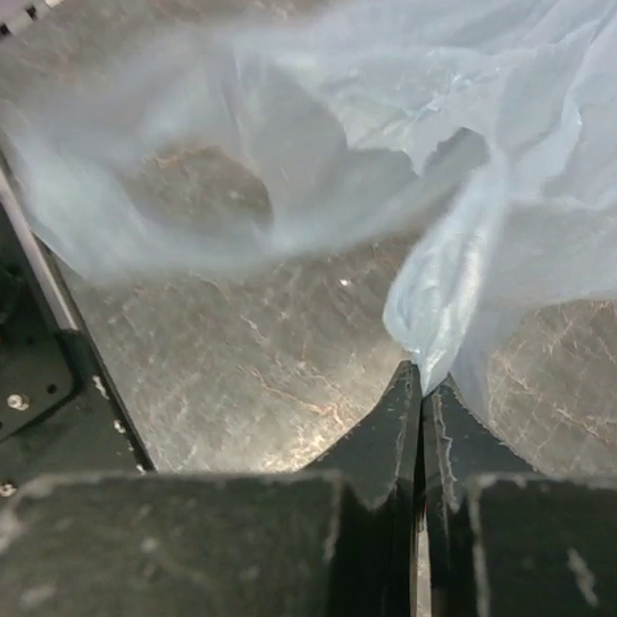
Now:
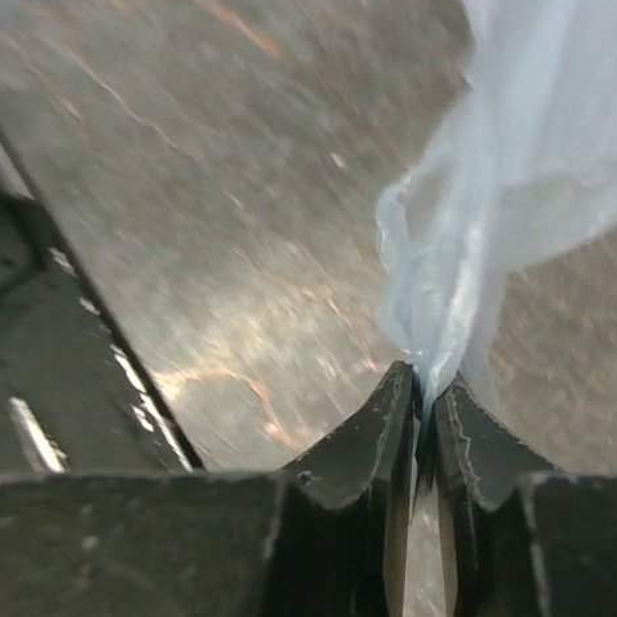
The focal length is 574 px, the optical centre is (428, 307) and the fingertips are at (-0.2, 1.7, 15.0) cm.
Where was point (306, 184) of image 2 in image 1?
[315, 305]
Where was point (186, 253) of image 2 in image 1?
[205, 374]
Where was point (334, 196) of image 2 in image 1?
[340, 315]
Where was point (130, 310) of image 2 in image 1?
[153, 429]
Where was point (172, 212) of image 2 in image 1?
[195, 336]
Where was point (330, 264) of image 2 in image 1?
[336, 379]
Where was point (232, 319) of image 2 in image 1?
[243, 435]
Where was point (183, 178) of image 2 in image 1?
[207, 305]
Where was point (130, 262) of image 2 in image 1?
[157, 385]
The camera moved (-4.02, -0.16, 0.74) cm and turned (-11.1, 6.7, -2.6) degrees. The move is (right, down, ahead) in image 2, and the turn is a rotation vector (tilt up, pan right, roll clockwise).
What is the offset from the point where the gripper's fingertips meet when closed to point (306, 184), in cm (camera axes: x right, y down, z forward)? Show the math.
In image 1: (315, 305)
Lens distortion: small
Without the rotation = (315, 305) rotated by (11.1, -6.7, 2.6) degrees = (243, 183)
Parallax in x = 243 − 306 = -63 px
Pixels from centre = 243 − 428 = -185 px
Depth = (focal length × move right − pixels from centre × move ahead) ÷ parallax = (574 × (-4.02) − (-185) × 0.74) ÷ (-63) = (-2307.48 − (-136.9)) ÷ (-63) = -2170.58 ÷ (-63) = 34.5 cm
Right of the camera = (x − centre x) × depth ÷ focal length = (306 − 428) × 34.5 ÷ 574 = -7.3 cm
Down from the camera = (y − centre y) × depth ÷ focal length = (184 − 307) × 34.5 ÷ 574 = -7.4 cm
From the fingertips = (right, down, depth) − fingertips = (-7.3, -7.4, 34.5) − (-0.2, 1.7, 15.0) = (-7.1, -9.1, 19.5) cm
Would the fingertips close on that exact spot? no
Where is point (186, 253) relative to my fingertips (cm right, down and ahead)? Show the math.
In image 1: (205, 374)
Lens distortion: small
Without the rotation = (205, 374) rotated by (11.1, -6.7, 2.6) degrees = (124, 251)
Parallax in x = 124 − 186 = -62 px
Pixels from centre = 124 − 428 = -304 px
Depth = (focal length × move right − pixels from centre × move ahead) ÷ parallax = (574 × (-4.02) − (-304) × 0.74) ÷ (-62) = (-2307.48 − (-224.96)) ÷ (-62) = -2082.52 ÷ (-62) = 33.6 cm
Right of the camera = (x − centre x) × depth ÷ focal length = (186 − 428) × 33.6 ÷ 574 = -14.2 cm
Down from the camera = (y − centre y) × depth ÷ focal length = (253 − 307) × 33.6 ÷ 574 = -3.2 cm
From the fingertips = (right, down, depth) − fingertips = (-14.2, -3.2, 33.6) − (-0.2, 1.7, 15.0) = (-14.0, -4.9, 18.6) cm
Would the fingertips close on that exact spot? no
